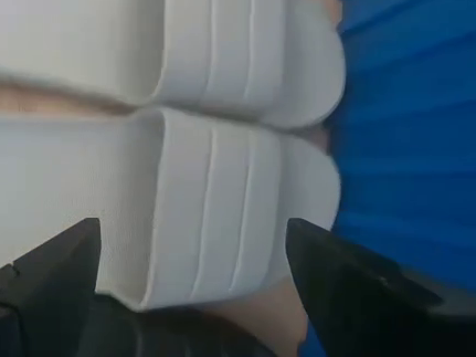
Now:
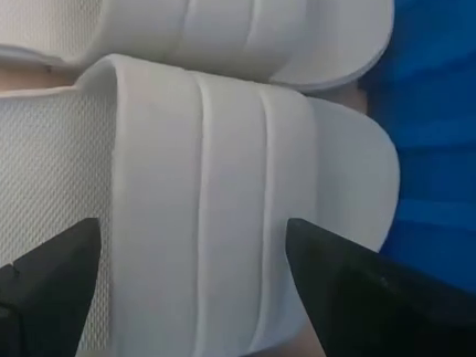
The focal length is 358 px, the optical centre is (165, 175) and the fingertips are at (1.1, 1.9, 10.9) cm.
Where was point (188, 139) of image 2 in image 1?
[201, 167]
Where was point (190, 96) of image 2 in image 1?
[206, 140]
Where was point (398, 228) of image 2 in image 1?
[338, 229]
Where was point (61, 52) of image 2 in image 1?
[127, 97]
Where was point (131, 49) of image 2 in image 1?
[172, 102]
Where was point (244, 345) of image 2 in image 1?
[226, 293]
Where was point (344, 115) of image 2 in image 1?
[304, 150]
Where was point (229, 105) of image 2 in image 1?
[228, 146]
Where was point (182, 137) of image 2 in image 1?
[198, 161]
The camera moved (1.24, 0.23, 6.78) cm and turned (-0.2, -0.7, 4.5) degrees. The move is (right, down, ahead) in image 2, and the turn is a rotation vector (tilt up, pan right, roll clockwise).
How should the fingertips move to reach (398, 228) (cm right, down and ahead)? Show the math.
In image 1: (338, 229)
Lens distortion: small
Without the rotation = (338, 229) rotated by (0.2, 0.7, -4.5) degrees = (347, 214)
Shift in x = 347 − 398 = -51 px
Pixels from centre = 347 − 165 = 182 px
Depth = (focal length × move right − pixels from centre × move ahead) / shift = (358 × 1.24 − 182 × 6.78) / (-51) = (443.92 − 1233.96) / (-51) = -790.04 / (-51) = 15.5 cm
Right of the camera ≈ 10.3 cm
Down from the camera ≈ 2.3 cm
Offset = (right, down, depth) − fingertips = (10.3, 2.3, 15.5) − (1.1, 1.9, 10.9) = (9.2, 0.4, 4.6) cm
Would the fingertips close on that exact spot? no
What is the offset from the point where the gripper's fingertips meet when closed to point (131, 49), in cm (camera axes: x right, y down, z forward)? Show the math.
In image 1: (172, 102)
Lens distortion: small
Without the rotation = (172, 102) rotated by (0.2, 0.7, -4.5) degrees = (171, 100)
Shift in y = 100 − 49 = 51 px
Pixels from centre = 100 − 175 = -75 px
Depth = (focal length × move down − pixels from centre × move ahead) / shift = (358 × 0.23 − (-75) × 6.78) / 51 = (82.34 − (-508.5)) / 51 = 590.84 / 51 = 11.6 cm
Right of the camera = (x − centre x) × depth / focal length = (131 − 165) × 11.6 / 358 = -1.1 cm
Down from the camera = (y − centre y) × depth / focal length = (49 − 175) × 11.6 / 358 = -4.1 cm
Offset = (right, down, depth) − fingertips = (-1.1, -4.1, 11.6) − (1.1, 1.9, 10.9) = (-2.2, -6.0, 0.7) cm
Would the fingertips close on that exact spot? no
